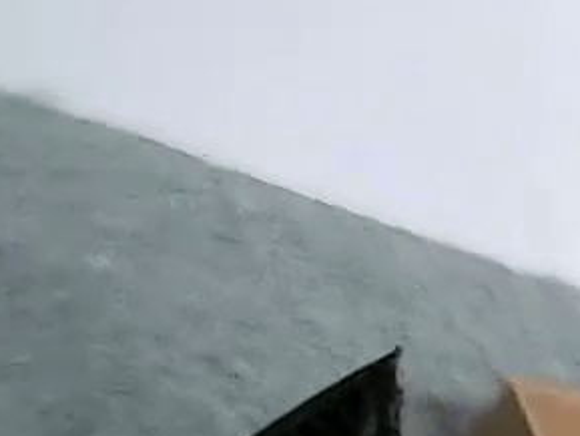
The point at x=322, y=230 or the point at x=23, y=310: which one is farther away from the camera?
The point at x=322, y=230
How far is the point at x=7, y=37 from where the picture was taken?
About 17.9 inches
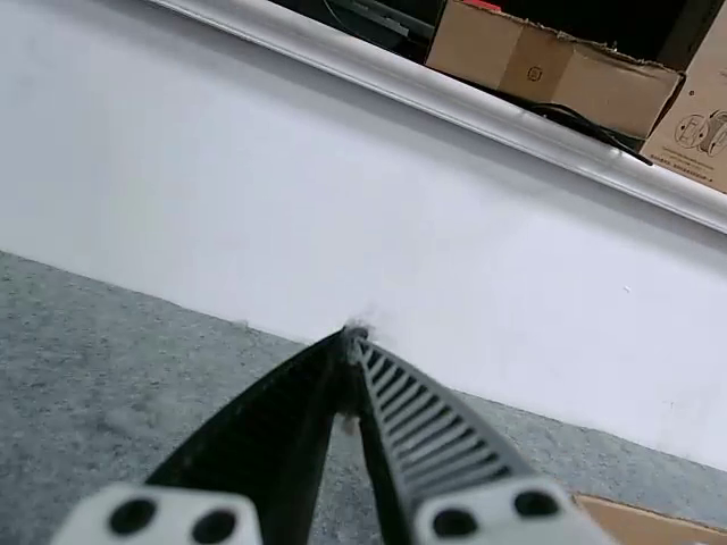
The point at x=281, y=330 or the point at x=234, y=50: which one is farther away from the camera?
The point at x=281, y=330
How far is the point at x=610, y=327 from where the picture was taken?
About 20.5 inches
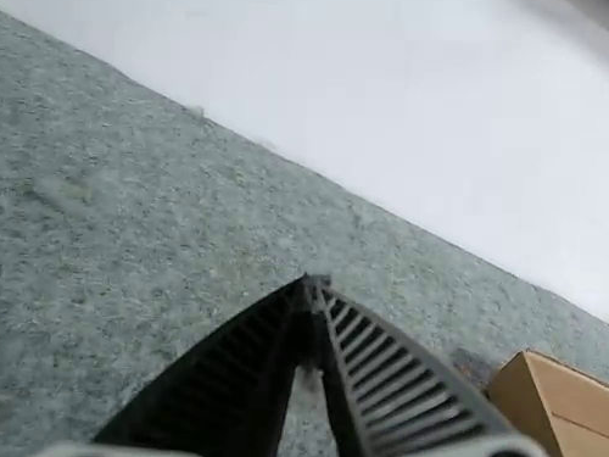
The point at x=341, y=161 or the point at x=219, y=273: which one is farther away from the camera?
The point at x=341, y=161
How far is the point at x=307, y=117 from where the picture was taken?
About 18.1 inches
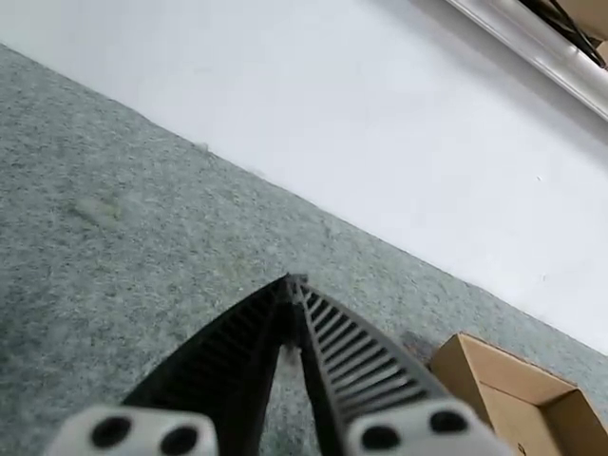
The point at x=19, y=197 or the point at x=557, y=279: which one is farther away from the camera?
The point at x=557, y=279
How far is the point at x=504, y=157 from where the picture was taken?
About 18.4 inches
